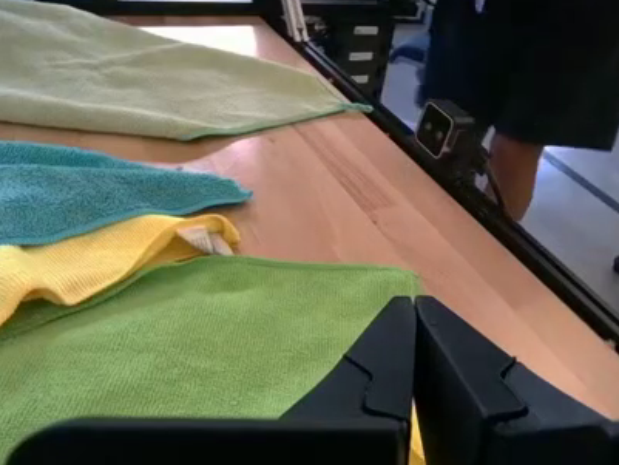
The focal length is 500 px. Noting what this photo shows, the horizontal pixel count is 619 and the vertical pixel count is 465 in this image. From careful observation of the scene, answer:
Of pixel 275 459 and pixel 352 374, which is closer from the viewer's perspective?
pixel 275 459

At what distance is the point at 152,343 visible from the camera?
0.30m

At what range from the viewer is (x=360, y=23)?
2.750 ft

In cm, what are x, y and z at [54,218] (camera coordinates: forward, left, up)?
(35.4, 16.8, 0.9)

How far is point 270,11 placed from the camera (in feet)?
2.50

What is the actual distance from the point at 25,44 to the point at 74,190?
250 millimetres

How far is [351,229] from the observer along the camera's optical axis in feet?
1.30

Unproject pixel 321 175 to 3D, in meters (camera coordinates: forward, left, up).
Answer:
(0.452, -0.012, 0.051)

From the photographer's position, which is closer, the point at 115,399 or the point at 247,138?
the point at 115,399

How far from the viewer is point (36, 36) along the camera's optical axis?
21.09 inches

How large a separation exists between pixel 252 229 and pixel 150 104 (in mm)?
214

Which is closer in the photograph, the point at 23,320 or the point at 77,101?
the point at 23,320

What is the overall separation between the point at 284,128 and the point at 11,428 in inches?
13.57

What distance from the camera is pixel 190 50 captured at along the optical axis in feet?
1.99

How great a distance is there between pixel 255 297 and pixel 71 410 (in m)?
0.12

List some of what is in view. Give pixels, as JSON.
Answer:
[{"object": "person", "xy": [548, 42]}]

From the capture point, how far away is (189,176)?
0.40 meters

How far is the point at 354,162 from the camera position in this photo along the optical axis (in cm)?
47.6
